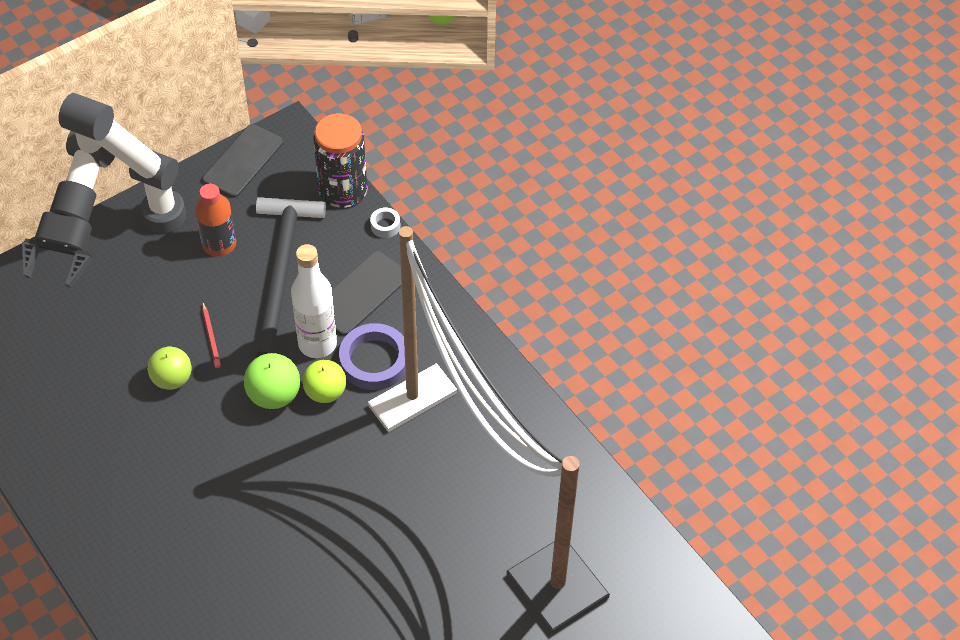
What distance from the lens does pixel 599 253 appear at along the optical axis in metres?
3.576

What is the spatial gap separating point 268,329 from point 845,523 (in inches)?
48.19

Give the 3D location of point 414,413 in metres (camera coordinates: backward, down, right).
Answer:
(-2.572, 0.140, -0.098)

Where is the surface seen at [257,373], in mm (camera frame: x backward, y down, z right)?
(-2537, 79, -329)

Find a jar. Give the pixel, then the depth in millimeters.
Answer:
[340, 160], 2704 millimeters

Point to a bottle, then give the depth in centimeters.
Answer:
(313, 306), 252.8 centimeters

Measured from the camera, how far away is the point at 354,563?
244.4 cm

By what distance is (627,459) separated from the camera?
3.295m

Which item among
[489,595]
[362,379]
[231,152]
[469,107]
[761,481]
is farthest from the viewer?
[469,107]

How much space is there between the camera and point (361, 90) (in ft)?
12.555

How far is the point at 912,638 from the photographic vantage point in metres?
3.091

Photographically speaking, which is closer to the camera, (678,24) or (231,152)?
(231,152)

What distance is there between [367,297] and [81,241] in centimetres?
45.7

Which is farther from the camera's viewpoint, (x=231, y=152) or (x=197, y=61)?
(x=197, y=61)

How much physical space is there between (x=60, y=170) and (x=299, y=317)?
72.5 centimetres

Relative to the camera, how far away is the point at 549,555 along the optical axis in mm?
2438

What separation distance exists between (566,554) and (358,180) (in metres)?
0.765

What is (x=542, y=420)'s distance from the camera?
258.3cm

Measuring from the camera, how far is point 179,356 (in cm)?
257.4
